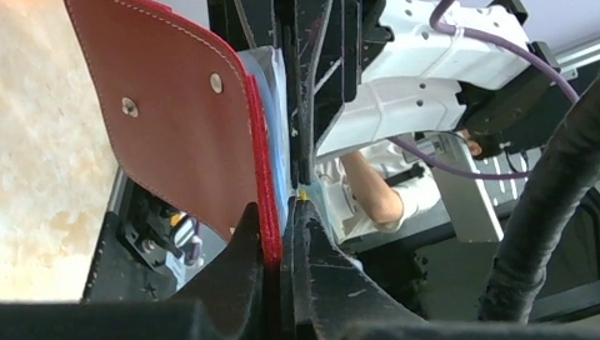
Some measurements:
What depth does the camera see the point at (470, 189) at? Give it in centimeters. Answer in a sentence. Relative to the camera, the point at (470, 189) sits at a depth of 113 cm.
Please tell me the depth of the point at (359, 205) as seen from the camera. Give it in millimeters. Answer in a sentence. From where the picture was taken, the point at (359, 205) is about 1537 mm away.
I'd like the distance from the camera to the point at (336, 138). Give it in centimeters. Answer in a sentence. Along the camera's viewing axis, the point at (336, 138) is 52 cm out.
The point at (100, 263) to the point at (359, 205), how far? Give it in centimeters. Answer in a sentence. The straight-line distance between the point at (100, 263) and the point at (359, 205) is 115 cm.
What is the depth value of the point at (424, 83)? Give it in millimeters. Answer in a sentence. The range from the camera to the point at (424, 83) is 525 mm.
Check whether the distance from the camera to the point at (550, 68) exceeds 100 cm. No
